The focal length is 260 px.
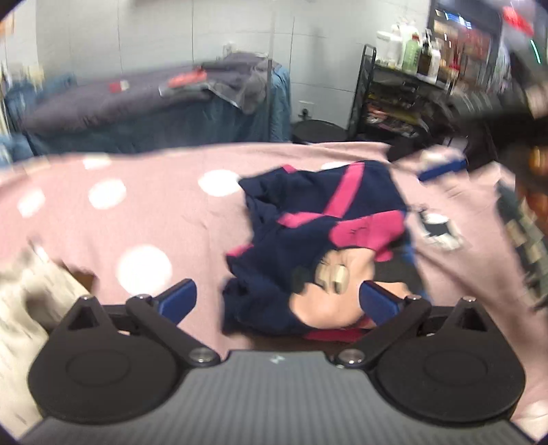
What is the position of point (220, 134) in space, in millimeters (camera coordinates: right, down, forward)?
(-191, -287, 826)

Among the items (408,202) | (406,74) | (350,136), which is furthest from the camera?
(350,136)

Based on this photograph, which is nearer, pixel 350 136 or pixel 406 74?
pixel 406 74

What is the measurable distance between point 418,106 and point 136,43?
5.328ft

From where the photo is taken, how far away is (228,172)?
41.8 centimetres

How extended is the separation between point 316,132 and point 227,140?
0.455 meters

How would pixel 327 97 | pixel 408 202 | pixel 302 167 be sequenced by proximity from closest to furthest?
1. pixel 408 202
2. pixel 302 167
3. pixel 327 97

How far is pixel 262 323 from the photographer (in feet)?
0.690

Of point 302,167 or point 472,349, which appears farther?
point 302,167

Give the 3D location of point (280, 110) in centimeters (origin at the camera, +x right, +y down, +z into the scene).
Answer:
(1.5, -41.3, 91.8)

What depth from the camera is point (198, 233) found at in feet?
1.029

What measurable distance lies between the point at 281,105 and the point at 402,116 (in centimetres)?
48.0

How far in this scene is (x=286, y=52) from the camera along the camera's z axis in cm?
114.0

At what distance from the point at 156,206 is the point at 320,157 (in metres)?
0.292

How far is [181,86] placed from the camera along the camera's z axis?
720 mm

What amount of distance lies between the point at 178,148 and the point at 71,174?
480mm

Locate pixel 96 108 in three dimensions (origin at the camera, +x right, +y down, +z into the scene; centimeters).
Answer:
(-75.0, -46.0, 79.9)

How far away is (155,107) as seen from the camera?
0.755m

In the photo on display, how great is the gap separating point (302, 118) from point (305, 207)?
1190mm

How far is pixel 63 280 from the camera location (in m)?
0.196

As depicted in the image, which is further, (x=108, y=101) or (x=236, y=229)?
(x=108, y=101)

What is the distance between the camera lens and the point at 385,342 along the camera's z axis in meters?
0.063

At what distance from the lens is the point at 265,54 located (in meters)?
1.124
